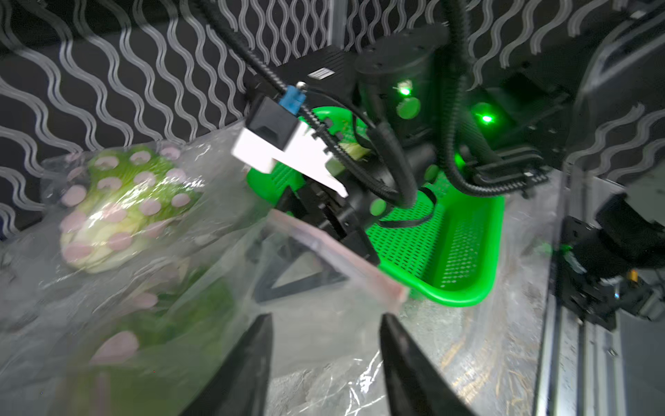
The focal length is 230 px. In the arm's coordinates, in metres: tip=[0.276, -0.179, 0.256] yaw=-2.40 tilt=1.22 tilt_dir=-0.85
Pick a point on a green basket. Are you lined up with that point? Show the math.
Green basket: pixel (440, 256)
Going straight down, the gripper lands at: (316, 394)
Offset right in the picture ≈ 0.202 m
Offset up in the picture ≈ 0.172 m
Picture right, in the arm's axes = (cos(yaw), sin(yaw)) = (cos(-2.40), sin(-2.40)) = (-0.737, -0.675)
Picture up, in the arm's axes = (-sin(yaw), cos(yaw)) = (0.675, -0.737)
Move = offset right * picture right + offset up * picture up = 0.202 * (-0.737, -0.675) + 0.172 * (0.675, -0.737) = (-0.033, -0.263) m
Target = tip + move = (0.276, -0.179) + (-0.033, -0.263) = (0.243, -0.442) m
Distance to move = sqrt((-0.033)^2 + (-0.263)^2) = 0.265 m
Lined up (within 0.02 m)? 0.265 >= 0.02, so no
